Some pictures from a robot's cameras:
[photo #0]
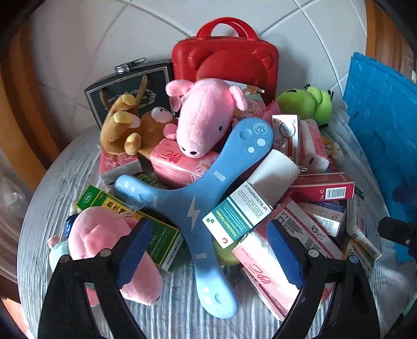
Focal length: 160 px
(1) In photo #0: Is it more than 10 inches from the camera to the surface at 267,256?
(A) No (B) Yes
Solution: A
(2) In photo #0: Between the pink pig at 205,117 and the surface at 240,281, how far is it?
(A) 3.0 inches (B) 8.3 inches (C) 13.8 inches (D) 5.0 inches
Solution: B
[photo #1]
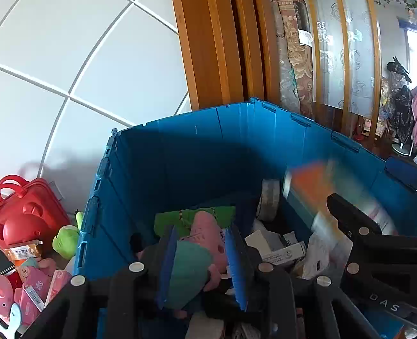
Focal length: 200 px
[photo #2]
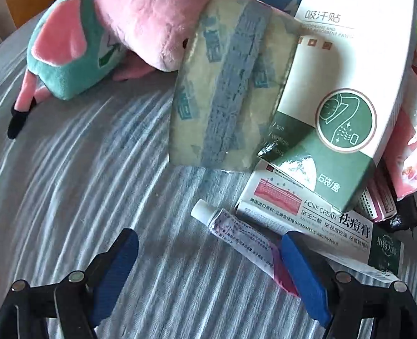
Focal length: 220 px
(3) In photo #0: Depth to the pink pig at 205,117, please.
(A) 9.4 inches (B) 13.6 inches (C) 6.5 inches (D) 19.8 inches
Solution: C
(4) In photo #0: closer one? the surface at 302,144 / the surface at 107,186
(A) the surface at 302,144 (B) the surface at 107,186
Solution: A
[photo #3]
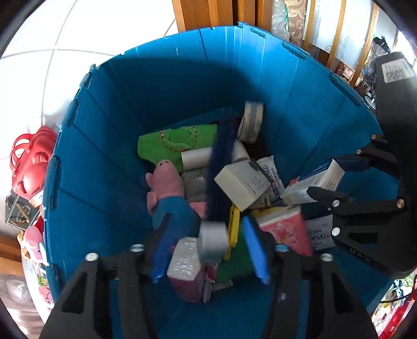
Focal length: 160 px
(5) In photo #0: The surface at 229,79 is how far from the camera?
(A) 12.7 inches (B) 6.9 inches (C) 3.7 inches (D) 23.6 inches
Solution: A
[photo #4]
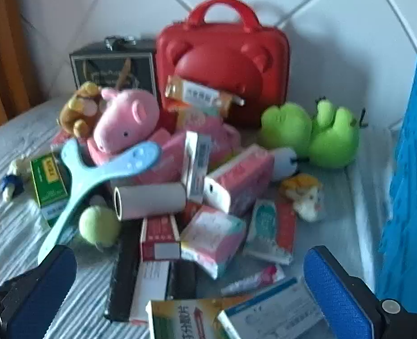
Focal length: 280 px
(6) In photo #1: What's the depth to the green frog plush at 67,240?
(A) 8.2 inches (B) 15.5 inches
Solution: B
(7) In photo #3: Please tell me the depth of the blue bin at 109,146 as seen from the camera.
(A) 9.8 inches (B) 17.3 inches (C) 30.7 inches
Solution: A
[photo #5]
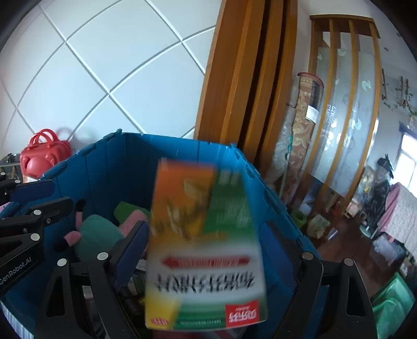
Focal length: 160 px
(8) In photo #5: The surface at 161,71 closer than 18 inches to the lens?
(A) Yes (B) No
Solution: B
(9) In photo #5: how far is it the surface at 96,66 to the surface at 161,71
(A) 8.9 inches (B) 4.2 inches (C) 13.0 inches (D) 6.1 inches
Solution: C
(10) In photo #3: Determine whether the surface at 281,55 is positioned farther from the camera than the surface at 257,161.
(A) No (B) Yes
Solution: A
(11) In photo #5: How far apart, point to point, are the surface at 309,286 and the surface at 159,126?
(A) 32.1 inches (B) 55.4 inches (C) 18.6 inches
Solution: A
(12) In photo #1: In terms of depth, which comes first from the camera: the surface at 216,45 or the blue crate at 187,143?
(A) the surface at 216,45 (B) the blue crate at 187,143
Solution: B
